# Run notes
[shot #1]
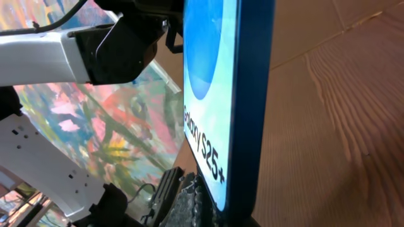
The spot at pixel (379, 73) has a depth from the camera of 395 mm.
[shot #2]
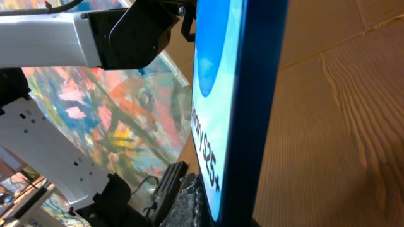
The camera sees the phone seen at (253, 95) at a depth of 45 mm.
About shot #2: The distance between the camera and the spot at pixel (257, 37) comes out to 42 mm.
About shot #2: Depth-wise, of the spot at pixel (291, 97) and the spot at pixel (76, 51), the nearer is the spot at pixel (76, 51).
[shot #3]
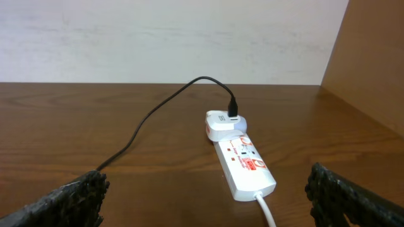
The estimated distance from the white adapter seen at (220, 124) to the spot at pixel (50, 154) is 286 mm.
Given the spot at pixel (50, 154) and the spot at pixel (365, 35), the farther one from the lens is the spot at pixel (365, 35).
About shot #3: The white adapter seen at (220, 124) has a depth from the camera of 346 mm.
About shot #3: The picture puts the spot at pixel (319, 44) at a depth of 640 mm.
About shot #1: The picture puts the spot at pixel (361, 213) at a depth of 250 mm.
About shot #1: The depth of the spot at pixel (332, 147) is 342 mm.
